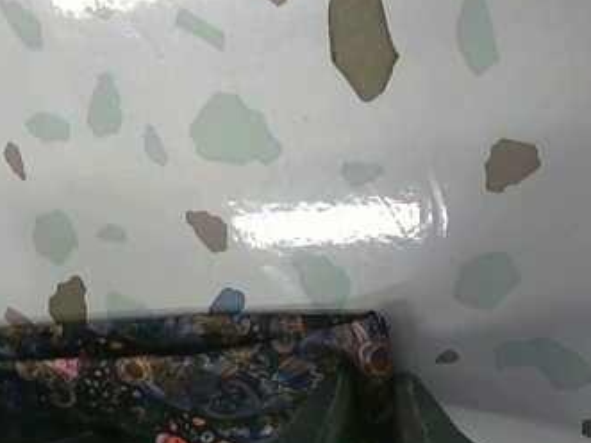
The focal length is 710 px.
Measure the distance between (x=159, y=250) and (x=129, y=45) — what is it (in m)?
0.045

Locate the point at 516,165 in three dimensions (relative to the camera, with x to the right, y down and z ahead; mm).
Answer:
(39, -10, 122)

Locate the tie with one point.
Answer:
(115, 376)

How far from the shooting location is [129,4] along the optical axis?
14.5 cm

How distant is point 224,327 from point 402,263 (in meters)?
0.047

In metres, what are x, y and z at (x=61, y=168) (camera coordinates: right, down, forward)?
(-0.052, -0.011, 0.169)

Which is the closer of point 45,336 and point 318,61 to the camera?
point 318,61

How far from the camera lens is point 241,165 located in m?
0.147

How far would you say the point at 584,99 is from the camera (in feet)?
0.373

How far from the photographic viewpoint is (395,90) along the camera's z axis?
0.418 feet

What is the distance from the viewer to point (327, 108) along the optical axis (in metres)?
0.135

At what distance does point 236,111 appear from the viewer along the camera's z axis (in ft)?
0.471

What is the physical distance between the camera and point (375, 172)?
0.443 feet

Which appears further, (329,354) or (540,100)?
(329,354)

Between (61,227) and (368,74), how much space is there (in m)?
0.088

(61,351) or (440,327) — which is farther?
(61,351)

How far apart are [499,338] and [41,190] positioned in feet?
0.363

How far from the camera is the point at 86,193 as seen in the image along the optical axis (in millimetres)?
168
